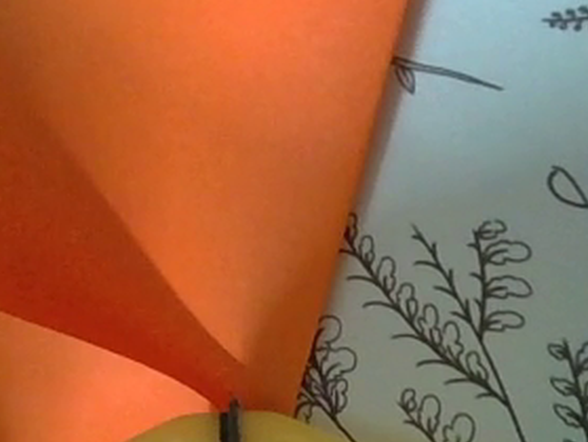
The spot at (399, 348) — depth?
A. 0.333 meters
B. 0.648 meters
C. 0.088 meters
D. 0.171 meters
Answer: C. 0.088 meters
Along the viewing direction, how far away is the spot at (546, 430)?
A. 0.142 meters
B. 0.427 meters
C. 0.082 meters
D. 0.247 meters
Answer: C. 0.082 meters
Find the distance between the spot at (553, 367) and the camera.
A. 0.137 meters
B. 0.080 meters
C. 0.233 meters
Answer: B. 0.080 meters
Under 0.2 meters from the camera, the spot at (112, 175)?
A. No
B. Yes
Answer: B. Yes
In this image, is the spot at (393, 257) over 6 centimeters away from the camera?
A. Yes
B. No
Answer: A. Yes
